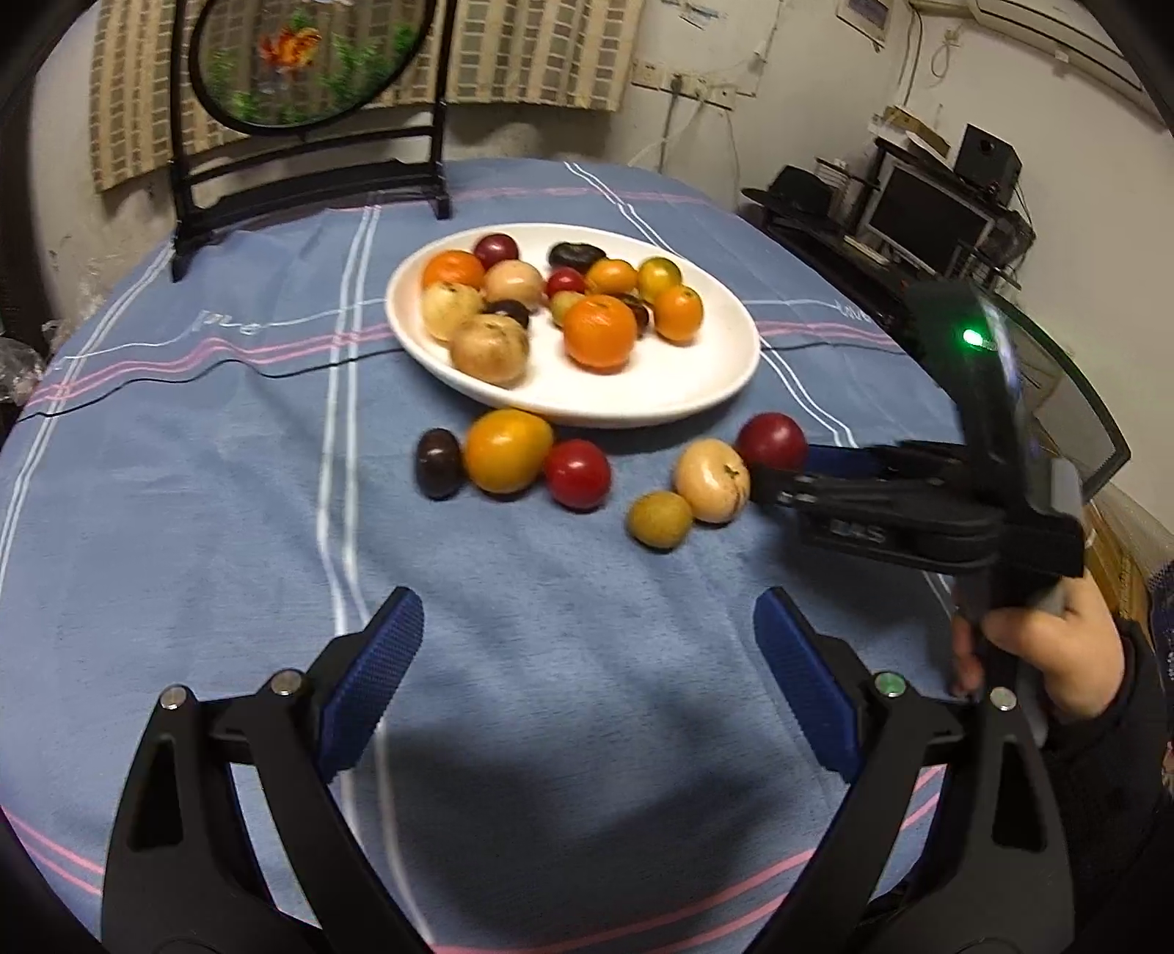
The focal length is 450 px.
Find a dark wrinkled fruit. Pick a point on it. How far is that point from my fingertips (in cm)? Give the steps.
Where the fingertips would meet: pixel (585, 583), depth ~ 13.1 cm
Dark wrinkled fruit: pixel (438, 452), depth ~ 19.3 cm
Ahead = object depth - fingertip depth = 19.3 - 13.1 = 6.2 cm
Right of the fingertips ~ -6.5 cm
Down from the fingertips ~ -4.1 cm
Total distance = sqrt(ahead**2 + right**2 + down**2) = sqrt(6.2**2 + (-6.5)**2 + (-4.1)**2) = 9.9 cm
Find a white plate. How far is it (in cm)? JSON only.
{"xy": [666, 382], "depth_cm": 28.0}
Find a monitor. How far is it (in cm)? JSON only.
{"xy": [910, 213], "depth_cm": 101.4}
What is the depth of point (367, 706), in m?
0.08
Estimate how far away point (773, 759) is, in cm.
13.9
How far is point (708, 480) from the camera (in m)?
0.20
